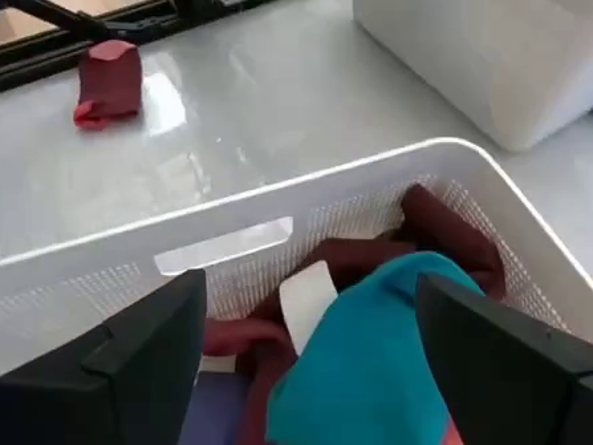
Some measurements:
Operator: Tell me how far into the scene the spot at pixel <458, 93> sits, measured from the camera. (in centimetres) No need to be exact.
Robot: 54 cm
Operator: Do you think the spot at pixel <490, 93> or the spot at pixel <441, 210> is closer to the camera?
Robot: The spot at pixel <441, 210>
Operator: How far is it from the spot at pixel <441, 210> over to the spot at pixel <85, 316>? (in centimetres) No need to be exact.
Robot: 22 cm
